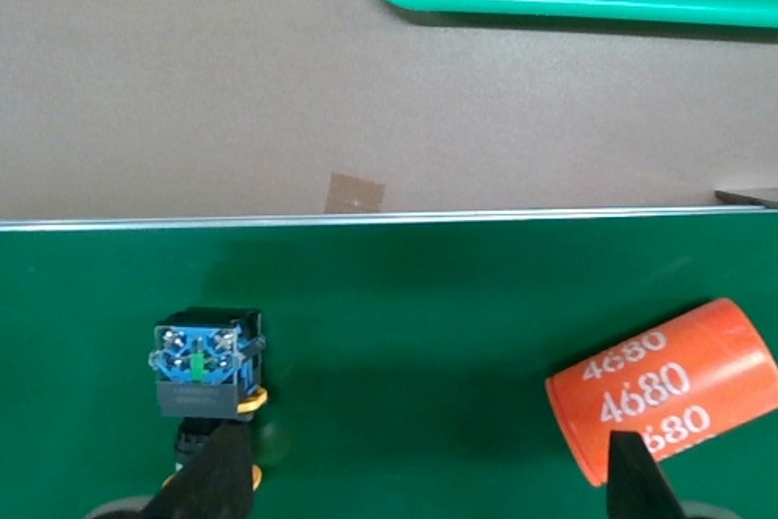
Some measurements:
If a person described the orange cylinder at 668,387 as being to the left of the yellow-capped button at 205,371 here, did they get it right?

no

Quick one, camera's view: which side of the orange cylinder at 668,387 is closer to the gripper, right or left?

left

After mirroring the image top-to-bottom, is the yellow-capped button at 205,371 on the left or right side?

left

